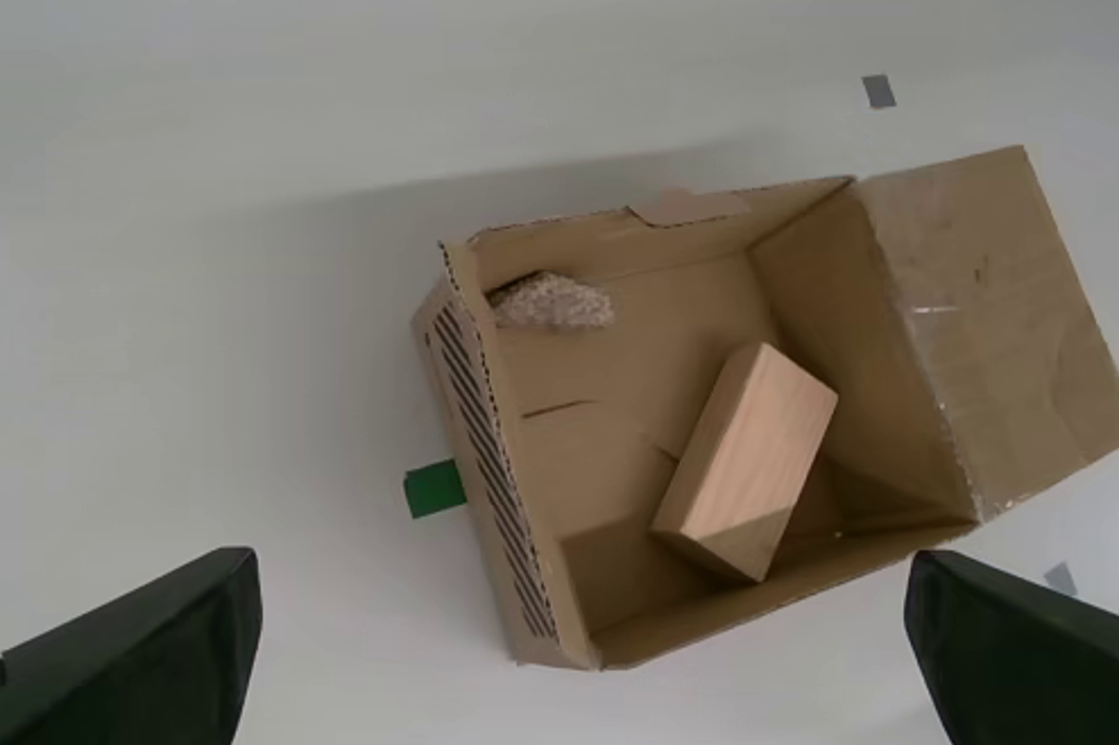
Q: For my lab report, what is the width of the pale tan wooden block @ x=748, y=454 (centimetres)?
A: 6.9cm
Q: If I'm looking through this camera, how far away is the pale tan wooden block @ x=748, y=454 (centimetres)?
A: 49.9cm
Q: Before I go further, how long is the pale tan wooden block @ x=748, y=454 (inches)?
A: 5.0in
